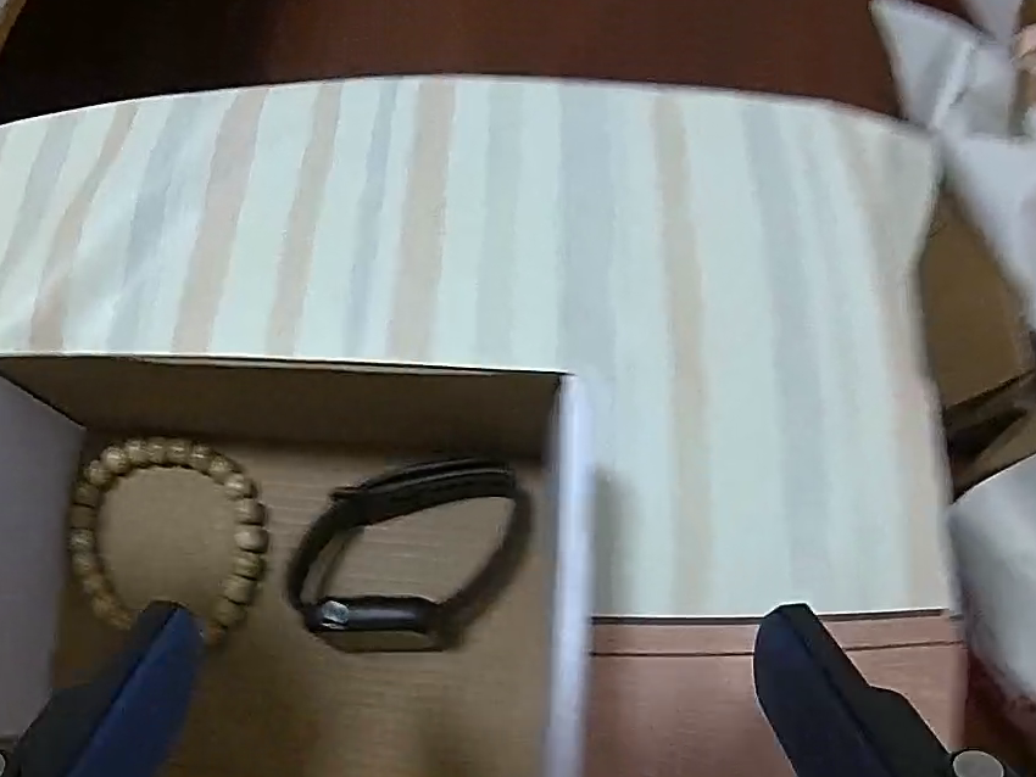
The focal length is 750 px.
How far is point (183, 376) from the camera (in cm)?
19.4
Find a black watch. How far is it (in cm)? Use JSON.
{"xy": [362, 624], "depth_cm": 19.7}
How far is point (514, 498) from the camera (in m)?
0.230
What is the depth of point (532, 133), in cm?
28.7
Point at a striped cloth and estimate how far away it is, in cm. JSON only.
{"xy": [714, 256], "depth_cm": 26.6}
